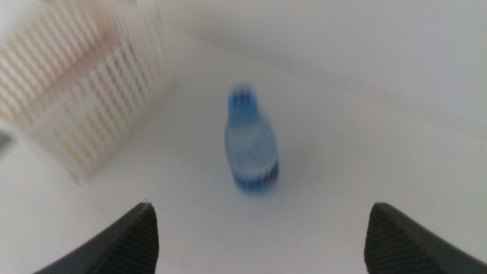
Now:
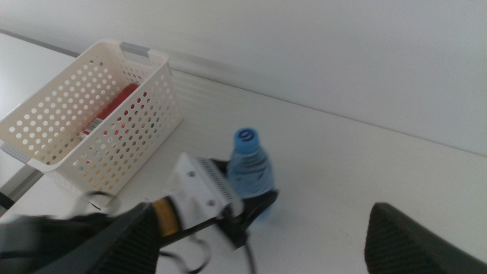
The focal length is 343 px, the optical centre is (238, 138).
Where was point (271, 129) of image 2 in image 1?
[273, 101]
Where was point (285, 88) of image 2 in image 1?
[291, 55]
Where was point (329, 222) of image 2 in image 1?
[334, 206]
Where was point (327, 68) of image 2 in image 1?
[341, 33]
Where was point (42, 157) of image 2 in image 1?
[18, 122]
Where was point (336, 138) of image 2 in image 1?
[346, 113]
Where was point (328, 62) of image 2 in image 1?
[343, 25]
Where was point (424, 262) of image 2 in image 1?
on the gripper
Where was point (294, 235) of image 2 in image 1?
[295, 218]
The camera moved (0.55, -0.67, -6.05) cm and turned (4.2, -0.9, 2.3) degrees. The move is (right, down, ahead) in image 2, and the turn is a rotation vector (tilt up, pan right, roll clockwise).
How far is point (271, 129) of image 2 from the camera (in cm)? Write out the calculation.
Same point in image 1: (273, 101)
Lens distortion: small
Corrected for the turn = (273, 101) rotated by (-4.2, 0.9, -2.3) degrees = (277, 125)
Parallax in x = 277 − 271 = 6 px, too small to triangulate
Depth ≈ 63.9 cm
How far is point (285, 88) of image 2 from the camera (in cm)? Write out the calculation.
Same point in image 1: (291, 55)
Lens distortion: small
Corrected for the turn = (291, 55) rotated by (-4.2, 0.9, -2.3) degrees = (293, 79)
Parallax in y = 79 − 88 = -9 px, too small to triangulate
Depth ≈ 65.5 cm
